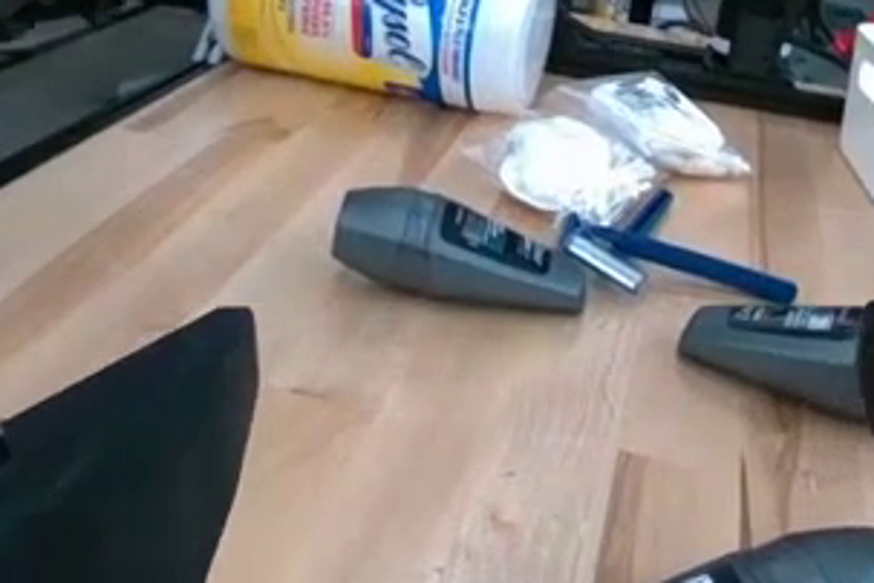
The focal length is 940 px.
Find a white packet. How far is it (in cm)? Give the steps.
Location: (633, 105)
Opposite edges: (583, 81), (751, 170)
Span in pixels = √((751 - 583)² + (170 - 81)²) = 190 px
Real span ≈ 11.4 cm
Distance from the camera = focal length × real span / span in pixels = 940 × 11.4 / 190 = 56.4 cm
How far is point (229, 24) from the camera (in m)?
0.615
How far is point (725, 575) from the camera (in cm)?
24.2
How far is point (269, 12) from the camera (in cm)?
60.1
